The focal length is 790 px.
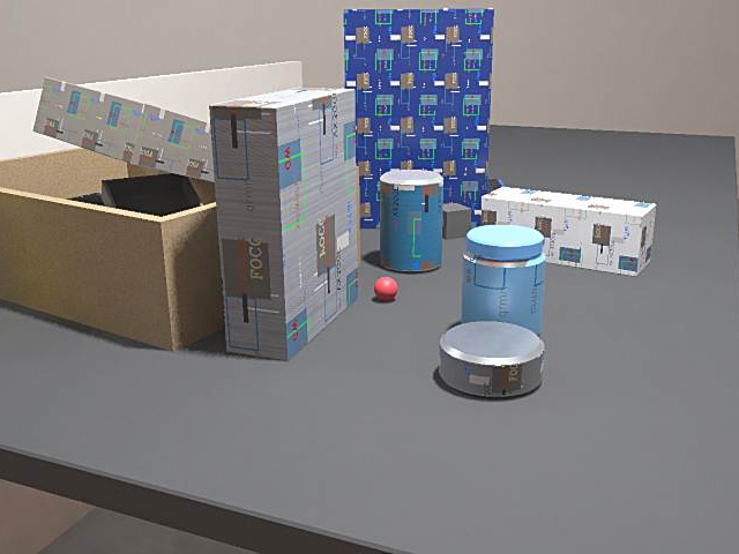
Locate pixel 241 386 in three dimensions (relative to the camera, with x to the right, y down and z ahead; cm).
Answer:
(-10.4, 8.9, 64.1)

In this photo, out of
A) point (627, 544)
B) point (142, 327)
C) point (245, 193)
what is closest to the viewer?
point (627, 544)

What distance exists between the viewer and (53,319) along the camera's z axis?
788 millimetres

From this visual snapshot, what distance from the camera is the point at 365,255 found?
0.985 metres

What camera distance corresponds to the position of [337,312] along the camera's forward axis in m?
0.785

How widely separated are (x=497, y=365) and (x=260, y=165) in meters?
0.247

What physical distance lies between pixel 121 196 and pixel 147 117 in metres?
0.156

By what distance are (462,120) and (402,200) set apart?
0.753 ft

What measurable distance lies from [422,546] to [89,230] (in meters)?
0.449

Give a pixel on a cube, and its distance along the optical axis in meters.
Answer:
[455, 221], 1.048 meters

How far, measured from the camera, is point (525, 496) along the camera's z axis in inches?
19.28

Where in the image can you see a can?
(411, 221)

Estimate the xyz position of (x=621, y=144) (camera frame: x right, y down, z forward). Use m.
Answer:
(0.582, -0.305, 1.802)

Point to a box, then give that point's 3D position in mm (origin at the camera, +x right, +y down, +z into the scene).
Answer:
(579, 227), at (246, -58, 916)

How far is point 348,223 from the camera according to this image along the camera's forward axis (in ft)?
2.582

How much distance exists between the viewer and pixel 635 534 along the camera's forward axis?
45.2 centimetres

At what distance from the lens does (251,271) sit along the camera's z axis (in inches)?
26.40

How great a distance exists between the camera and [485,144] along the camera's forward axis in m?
1.066

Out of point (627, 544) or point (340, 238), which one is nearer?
point (627, 544)

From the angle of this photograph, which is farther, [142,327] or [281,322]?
[142,327]
